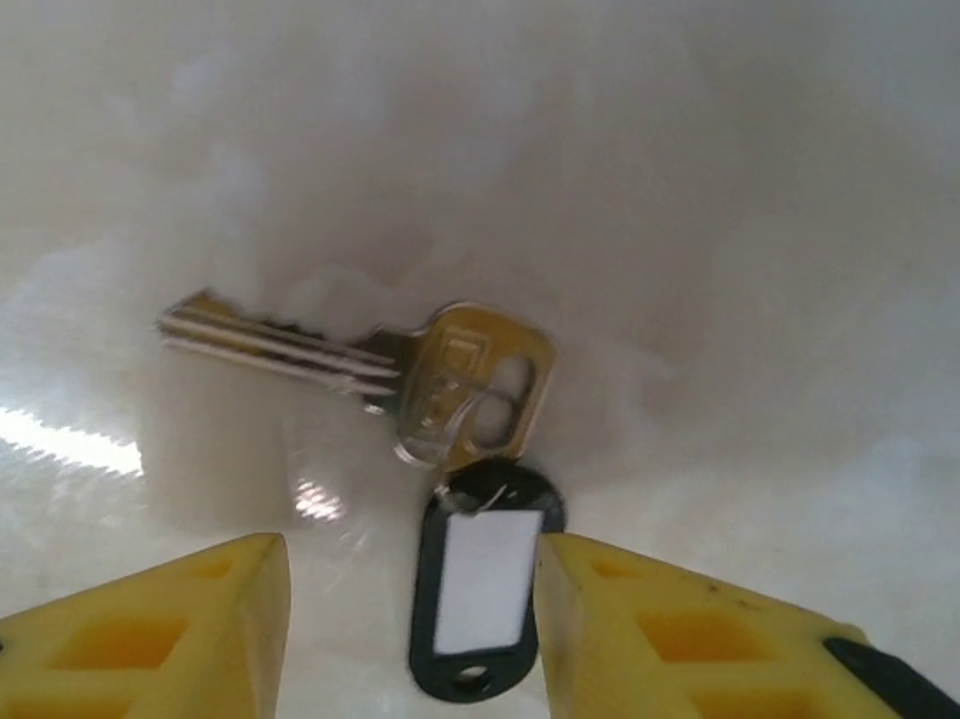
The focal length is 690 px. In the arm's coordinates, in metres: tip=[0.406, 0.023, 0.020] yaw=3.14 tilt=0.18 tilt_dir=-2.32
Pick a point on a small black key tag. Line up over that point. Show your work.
Small black key tag: pixel (473, 631)
Going straight down, the gripper lands at: (404, 517)
Error right in the picture ≈ 0.012 m
Error up in the picture ≈ -0.025 m
Picture right, in the arm's axes = (cos(yaw), sin(yaw)) = (cos(3.14), sin(3.14)) = (-1.000, 0.002)
Picture up, in the arm's axes = (-sin(yaw), cos(yaw)) = (-0.002, -1.000)
Move = error right × picture right + error up × picture up = 0.012 × (-1.000, 0.002) + (-0.025) × (-0.002, -1.000) = (-0.012, 0.025) m
Target = tip + move = (0.406, 0.023) + (-0.012, 0.025) = (0.394, 0.048) m
Distance to move = √((-0.012)² + 0.025²) = 0.028 m
Lined up already (within 0.02 m)? 0.028 ≥ 0.02, so no
